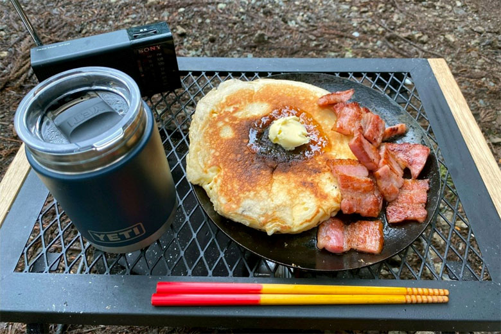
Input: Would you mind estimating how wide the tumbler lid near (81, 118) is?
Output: about 8.6 cm
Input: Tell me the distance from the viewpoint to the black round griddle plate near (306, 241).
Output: about 41.1 cm
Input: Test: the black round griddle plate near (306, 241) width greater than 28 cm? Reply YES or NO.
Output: NO
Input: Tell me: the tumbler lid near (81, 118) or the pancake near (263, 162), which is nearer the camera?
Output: the tumbler lid
